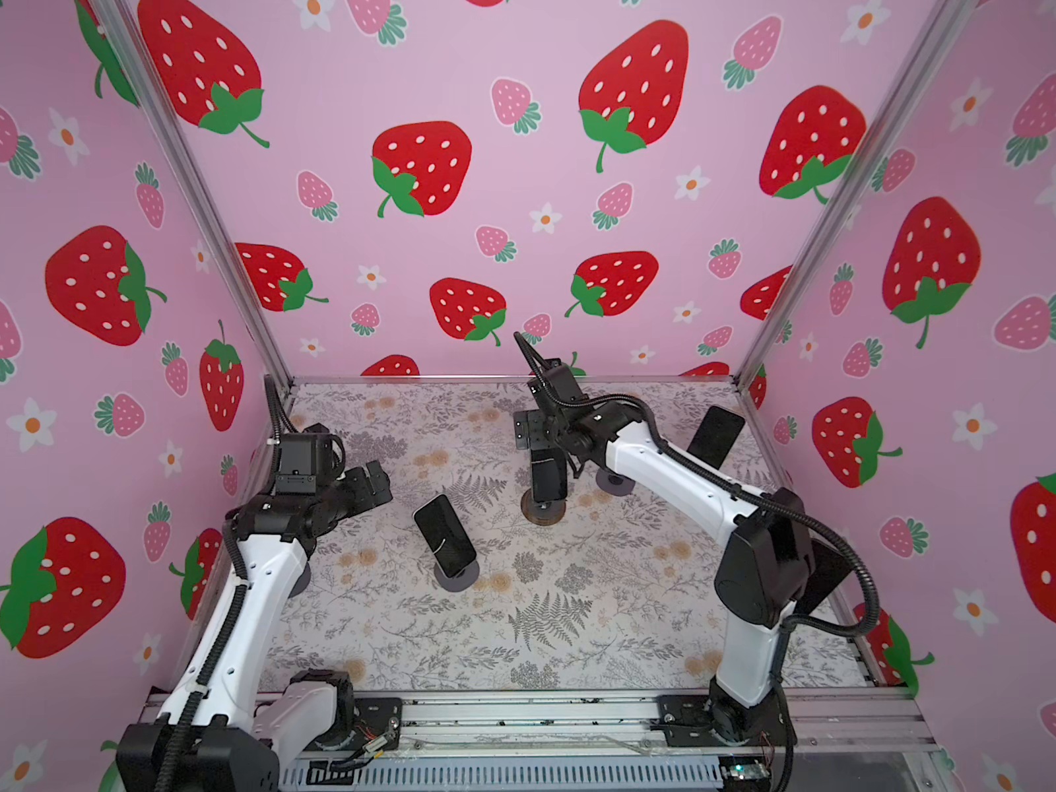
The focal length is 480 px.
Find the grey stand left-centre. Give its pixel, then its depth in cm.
(457, 583), 89.9 cm
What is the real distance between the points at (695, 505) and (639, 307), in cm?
68.9
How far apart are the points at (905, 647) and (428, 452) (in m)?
0.926
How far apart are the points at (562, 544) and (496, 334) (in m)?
0.522
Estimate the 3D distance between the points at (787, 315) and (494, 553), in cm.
84.2
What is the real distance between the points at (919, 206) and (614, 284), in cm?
50.6
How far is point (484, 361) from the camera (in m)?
1.231
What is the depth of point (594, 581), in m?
0.905
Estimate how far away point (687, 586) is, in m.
0.897
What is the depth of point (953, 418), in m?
0.698
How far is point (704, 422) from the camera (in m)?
0.952
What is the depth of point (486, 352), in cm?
120.6
